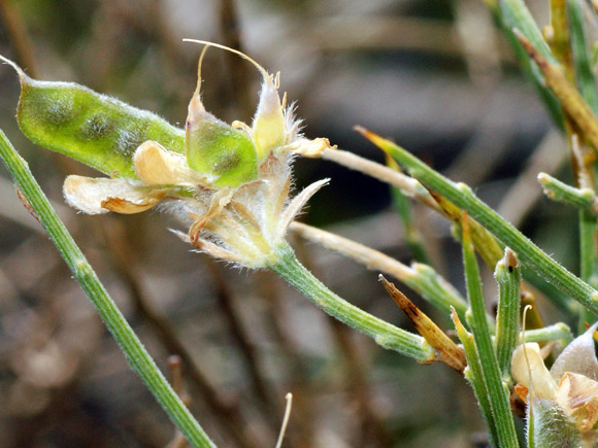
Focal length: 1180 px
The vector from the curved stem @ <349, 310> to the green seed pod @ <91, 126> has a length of 24 millimetres.
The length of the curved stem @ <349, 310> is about 14 millimetres.
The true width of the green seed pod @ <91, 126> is 5 millimetres.
